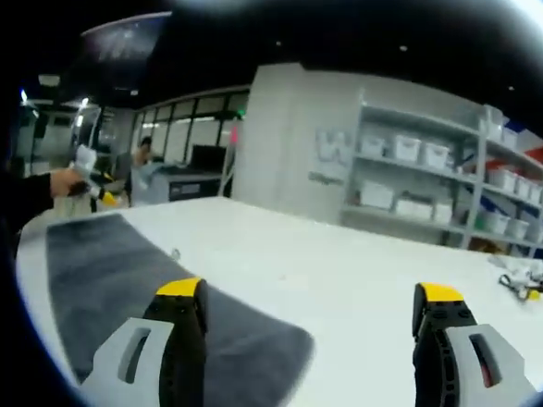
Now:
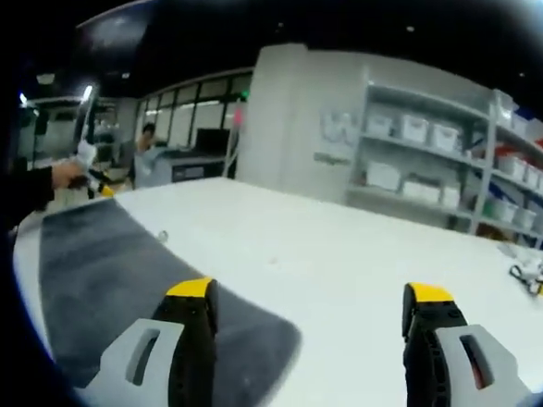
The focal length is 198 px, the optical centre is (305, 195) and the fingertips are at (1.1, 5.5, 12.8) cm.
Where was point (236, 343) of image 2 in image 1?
[255, 350]
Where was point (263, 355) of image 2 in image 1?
[280, 361]
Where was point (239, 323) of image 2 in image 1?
[254, 332]
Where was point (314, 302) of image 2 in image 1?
[321, 313]
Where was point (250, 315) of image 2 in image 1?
[263, 325]
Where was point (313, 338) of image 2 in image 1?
[323, 344]
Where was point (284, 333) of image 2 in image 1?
[298, 340]
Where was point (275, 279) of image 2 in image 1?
[284, 294]
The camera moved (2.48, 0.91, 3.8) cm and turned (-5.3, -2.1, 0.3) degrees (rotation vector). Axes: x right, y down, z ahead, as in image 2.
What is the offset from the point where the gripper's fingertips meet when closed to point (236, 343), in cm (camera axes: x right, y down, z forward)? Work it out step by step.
In image 1: (255, 350)
Lens distortion: too large to triangulate
Depth ≈ 16.2 cm
Right of the camera ≈ -7.6 cm
Down from the camera ≈ 16.4 cm
From the fingertips = (right, down, depth) - fingertips = (-7.6, 16.4, 16.2) - (1.1, 5.5, 12.8) = (-8.7, 10.9, 3.4) cm
If I closed now, would that point be between the fingertips? no
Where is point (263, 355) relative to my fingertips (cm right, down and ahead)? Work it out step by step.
In image 1: (280, 361)
Lens distortion: too large to triangulate
Depth ≈ 15.5 cm
Right of the camera ≈ -4.5 cm
Down from the camera ≈ 17.2 cm
From the fingertips = (right, down, depth) - fingertips = (-4.5, 17.2, 15.5) - (1.1, 5.5, 12.8) = (-5.6, 11.7, 2.7) cm
If I closed now, would that point be between the fingertips? no
